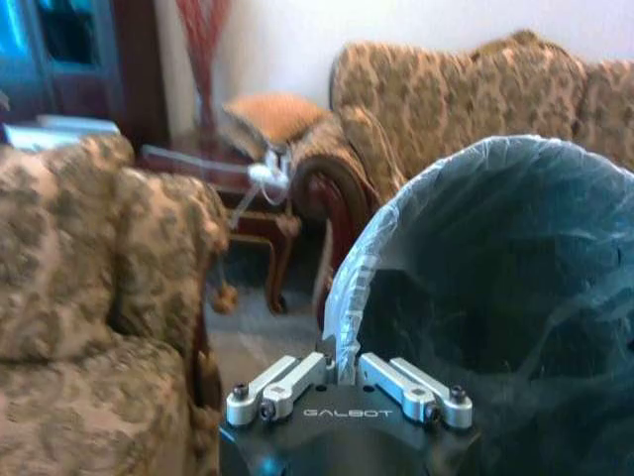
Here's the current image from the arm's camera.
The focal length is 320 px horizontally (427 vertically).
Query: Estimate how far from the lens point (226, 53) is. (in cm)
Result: It's about 201.2 centimetres away.
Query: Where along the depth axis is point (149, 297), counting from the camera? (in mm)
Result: 801 millimetres or so.
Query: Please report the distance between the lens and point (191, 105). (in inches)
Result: Depth: 84.2 inches.
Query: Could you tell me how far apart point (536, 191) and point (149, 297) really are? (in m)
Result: They're about 0.828 metres apart.
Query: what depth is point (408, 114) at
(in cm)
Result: It's about 169.3 centimetres away.
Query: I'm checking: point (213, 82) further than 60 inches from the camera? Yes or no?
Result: Yes
